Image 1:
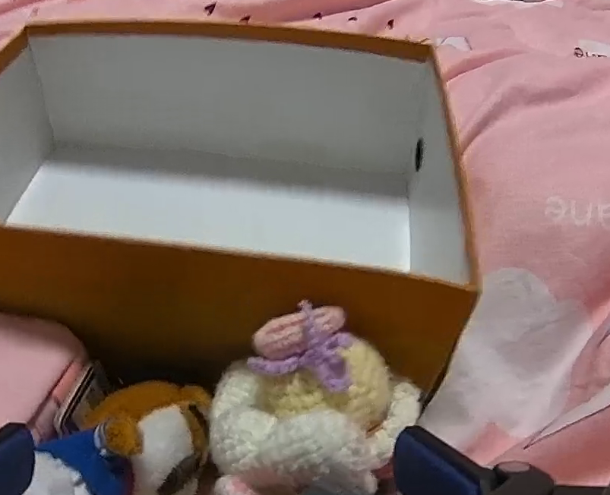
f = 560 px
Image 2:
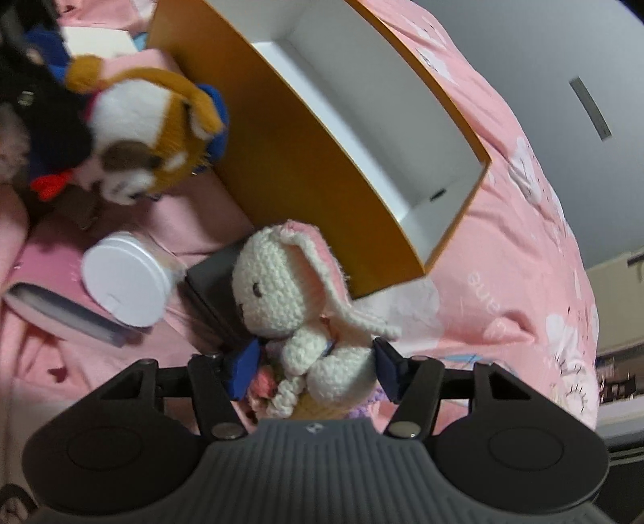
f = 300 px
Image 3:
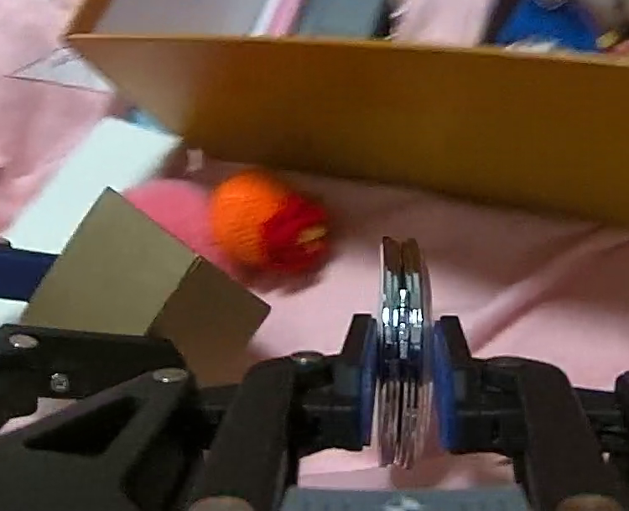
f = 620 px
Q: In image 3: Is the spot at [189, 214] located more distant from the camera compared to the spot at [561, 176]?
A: Yes.
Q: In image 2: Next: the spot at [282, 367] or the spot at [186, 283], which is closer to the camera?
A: spot at [282, 367]
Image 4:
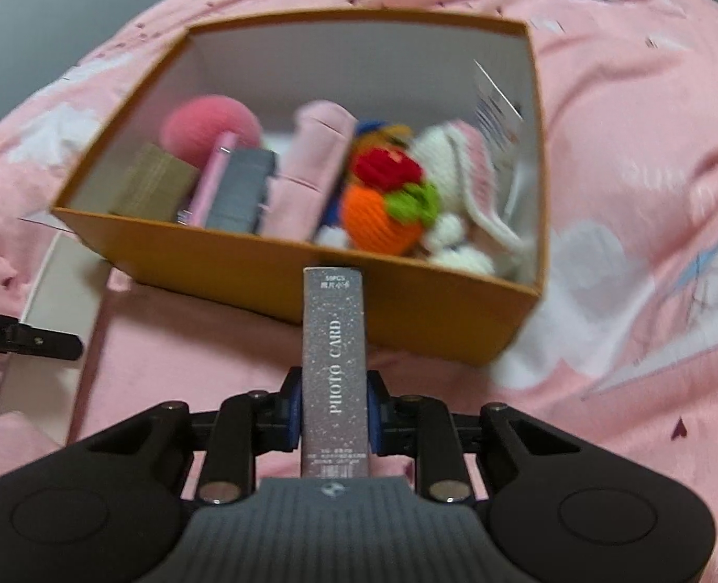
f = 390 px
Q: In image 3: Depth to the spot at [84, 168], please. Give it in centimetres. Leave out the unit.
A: 33.1
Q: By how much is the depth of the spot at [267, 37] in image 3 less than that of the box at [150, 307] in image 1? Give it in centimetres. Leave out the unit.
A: 4.2
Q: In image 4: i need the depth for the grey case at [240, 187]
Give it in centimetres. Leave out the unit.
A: 23.8
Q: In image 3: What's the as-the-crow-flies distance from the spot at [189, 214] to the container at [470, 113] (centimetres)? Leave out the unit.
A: 13.7
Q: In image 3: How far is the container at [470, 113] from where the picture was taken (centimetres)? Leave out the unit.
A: 19.3
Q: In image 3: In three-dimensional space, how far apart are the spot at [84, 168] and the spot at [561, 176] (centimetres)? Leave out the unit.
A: 24.8
